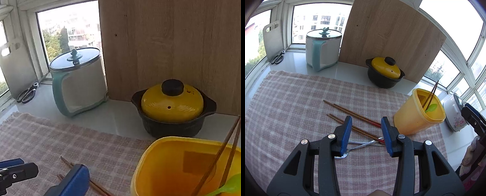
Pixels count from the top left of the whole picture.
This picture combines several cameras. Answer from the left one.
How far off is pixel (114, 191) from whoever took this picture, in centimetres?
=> 34.7 cm
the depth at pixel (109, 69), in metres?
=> 0.585 m
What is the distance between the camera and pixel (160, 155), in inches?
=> 10.3 in
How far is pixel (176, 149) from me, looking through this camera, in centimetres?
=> 26.0 cm
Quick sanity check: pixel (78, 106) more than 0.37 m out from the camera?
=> Yes
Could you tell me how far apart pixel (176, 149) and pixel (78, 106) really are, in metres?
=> 0.377 m
